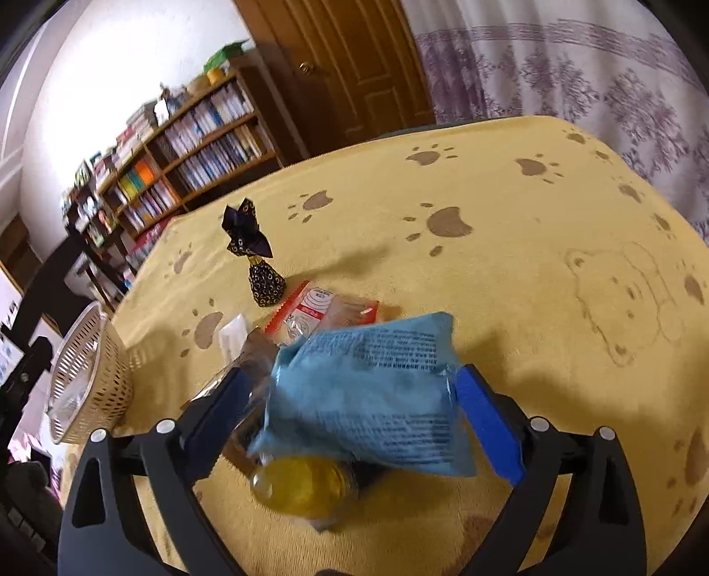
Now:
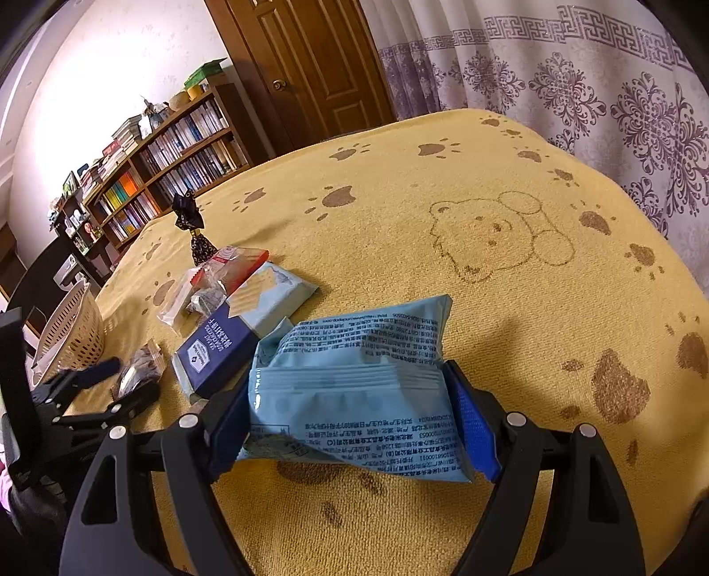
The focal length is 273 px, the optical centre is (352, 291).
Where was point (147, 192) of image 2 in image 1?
[164, 180]
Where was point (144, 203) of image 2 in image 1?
[162, 191]
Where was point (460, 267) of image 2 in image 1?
[610, 346]
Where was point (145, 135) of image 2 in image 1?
[162, 122]
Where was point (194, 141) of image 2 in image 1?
[215, 126]
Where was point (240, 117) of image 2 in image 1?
[264, 101]
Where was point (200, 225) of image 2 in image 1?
[266, 253]
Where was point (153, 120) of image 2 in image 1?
[170, 105]
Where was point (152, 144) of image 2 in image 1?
[169, 130]
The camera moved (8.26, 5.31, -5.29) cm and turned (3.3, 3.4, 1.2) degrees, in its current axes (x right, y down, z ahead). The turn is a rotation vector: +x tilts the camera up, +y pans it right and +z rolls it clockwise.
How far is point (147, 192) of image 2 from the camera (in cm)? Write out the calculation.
Match in image 1: (164, 180)
Lens distortion: too large to triangulate
Depth ≈ 141.0 cm
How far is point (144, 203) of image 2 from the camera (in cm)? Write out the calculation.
Match in image 1: (162, 191)
Lens distortion: too large to triangulate
Depth ≈ 151.2 cm
